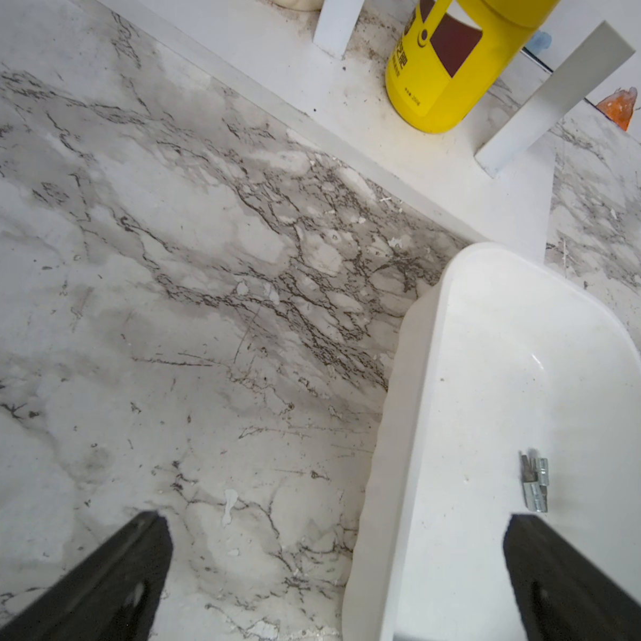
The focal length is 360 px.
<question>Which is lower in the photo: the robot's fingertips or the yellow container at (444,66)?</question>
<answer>The robot's fingertips.</answer>
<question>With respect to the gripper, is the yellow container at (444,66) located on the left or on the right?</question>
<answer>Right.</answer>
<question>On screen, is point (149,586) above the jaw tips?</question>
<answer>No.</answer>
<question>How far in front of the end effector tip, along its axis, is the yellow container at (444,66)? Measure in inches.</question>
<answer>8.7 inches.</answer>
